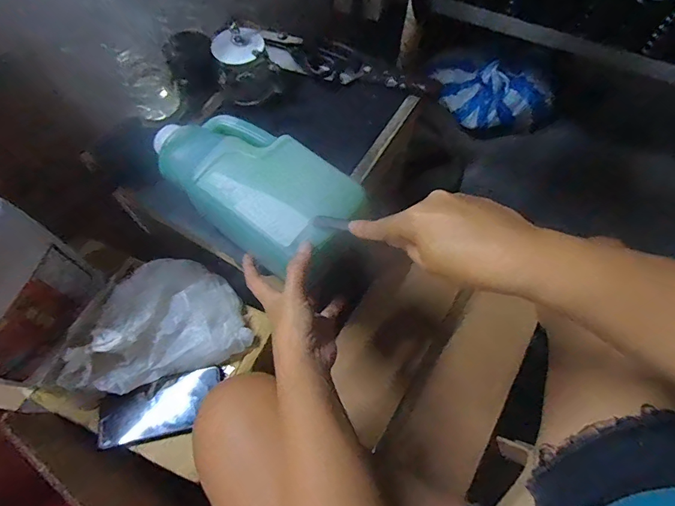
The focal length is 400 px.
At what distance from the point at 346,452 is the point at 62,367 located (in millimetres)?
389

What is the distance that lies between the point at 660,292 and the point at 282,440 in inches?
11.24

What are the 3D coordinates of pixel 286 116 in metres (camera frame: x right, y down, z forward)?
(-0.076, -0.204, 0.603)

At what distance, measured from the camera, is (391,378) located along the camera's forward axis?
1.998 feet

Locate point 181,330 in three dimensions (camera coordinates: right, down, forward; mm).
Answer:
(-210, 104, 542)

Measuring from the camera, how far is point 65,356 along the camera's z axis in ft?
1.633

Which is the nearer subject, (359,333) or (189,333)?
(189,333)

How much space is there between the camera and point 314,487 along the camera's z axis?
29.1 cm

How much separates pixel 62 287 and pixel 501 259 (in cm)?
51.7

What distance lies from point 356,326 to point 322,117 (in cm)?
32.3

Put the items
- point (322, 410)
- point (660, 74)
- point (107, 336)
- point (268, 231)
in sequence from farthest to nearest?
point (660, 74), point (107, 336), point (268, 231), point (322, 410)

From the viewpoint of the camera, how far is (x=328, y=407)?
333mm

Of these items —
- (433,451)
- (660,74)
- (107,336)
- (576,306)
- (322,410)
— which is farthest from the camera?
(660,74)

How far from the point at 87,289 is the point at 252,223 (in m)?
0.303

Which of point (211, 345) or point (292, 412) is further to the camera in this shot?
point (211, 345)

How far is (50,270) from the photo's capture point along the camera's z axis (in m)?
0.486

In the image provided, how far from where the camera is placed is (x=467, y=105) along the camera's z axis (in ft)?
3.601

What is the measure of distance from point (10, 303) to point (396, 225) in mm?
442

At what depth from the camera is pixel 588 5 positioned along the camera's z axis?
84.9 centimetres

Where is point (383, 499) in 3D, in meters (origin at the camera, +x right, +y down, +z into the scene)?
(0.036, 0.192, 0.314)

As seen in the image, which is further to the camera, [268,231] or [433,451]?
[433,451]

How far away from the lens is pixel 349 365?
596mm

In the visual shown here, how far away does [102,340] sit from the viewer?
0.506m
